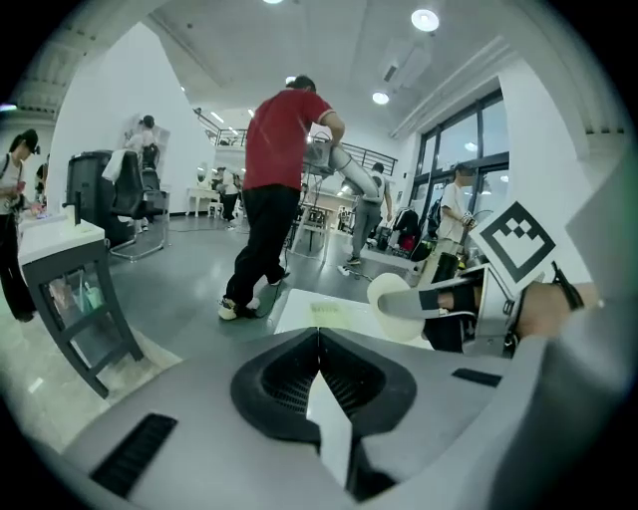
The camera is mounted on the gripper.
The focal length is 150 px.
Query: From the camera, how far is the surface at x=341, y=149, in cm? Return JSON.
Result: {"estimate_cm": 85}
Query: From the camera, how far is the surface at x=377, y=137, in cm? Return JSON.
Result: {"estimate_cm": 517}
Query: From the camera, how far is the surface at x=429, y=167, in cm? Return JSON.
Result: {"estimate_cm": 391}
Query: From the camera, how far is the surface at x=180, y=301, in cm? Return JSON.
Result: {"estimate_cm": 81}
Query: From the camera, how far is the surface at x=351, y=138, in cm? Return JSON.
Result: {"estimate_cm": 528}
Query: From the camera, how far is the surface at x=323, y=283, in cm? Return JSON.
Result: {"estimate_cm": 162}
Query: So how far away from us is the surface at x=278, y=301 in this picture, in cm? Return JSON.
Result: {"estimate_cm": 115}
